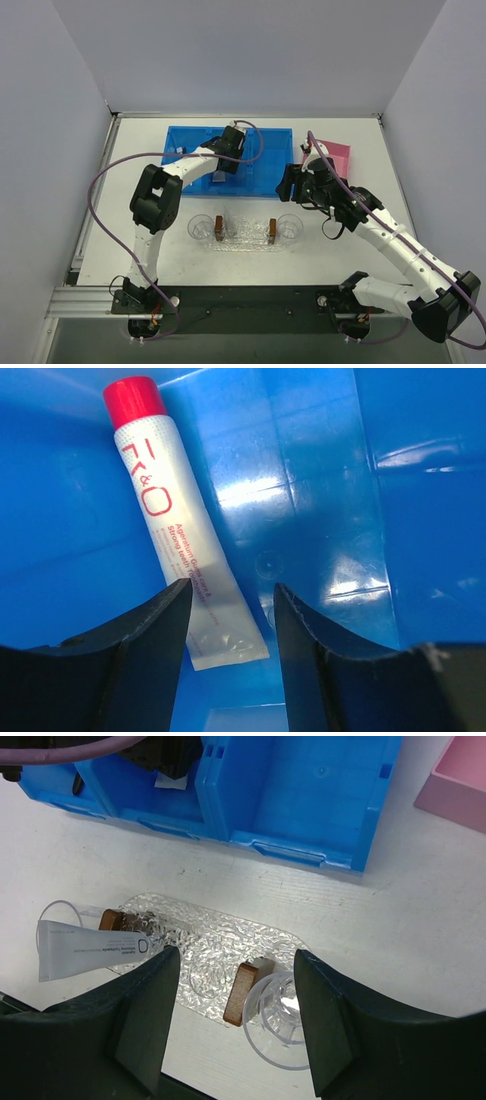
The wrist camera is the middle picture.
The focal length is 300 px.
**my fingertips and the red-cap toothpaste at (171, 527), less than 8cm apart?**
Yes.

